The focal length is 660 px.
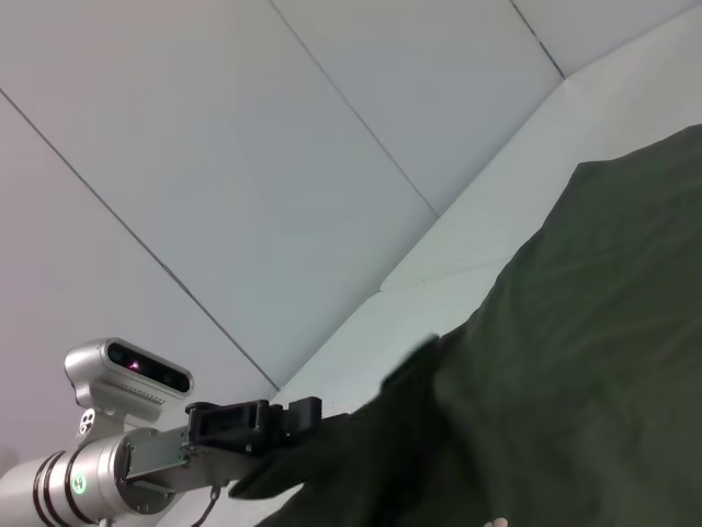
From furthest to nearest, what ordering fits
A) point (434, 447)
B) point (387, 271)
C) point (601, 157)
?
point (387, 271)
point (601, 157)
point (434, 447)

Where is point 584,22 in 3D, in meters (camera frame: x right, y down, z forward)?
(0.381, -0.410, 1.128)

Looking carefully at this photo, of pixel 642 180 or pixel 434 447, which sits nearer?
pixel 434 447

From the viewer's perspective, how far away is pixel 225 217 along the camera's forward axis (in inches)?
36.65

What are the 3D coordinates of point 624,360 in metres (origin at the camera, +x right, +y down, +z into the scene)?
(0.168, 0.059, 0.422)

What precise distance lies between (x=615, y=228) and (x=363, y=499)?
32.1 cm

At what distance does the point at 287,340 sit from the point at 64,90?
1.438 ft

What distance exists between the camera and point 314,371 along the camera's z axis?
0.868 meters

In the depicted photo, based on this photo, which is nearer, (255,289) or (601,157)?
(601,157)

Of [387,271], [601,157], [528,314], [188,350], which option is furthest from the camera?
[387,271]

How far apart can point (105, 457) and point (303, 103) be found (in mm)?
679

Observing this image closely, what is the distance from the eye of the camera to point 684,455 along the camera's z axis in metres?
0.326

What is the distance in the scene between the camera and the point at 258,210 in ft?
3.131

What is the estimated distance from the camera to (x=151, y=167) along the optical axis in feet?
2.926

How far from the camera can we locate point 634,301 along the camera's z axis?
469 mm

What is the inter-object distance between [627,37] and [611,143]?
16.56 inches

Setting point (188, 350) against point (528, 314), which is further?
point (188, 350)

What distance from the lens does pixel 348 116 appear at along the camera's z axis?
40.86 inches

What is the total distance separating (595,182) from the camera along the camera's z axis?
2.281ft

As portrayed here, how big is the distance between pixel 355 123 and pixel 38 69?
0.445m

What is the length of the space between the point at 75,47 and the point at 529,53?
2.474ft

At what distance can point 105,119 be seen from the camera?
0.871 m

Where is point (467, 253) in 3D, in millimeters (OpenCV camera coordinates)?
(138, -17, 829)
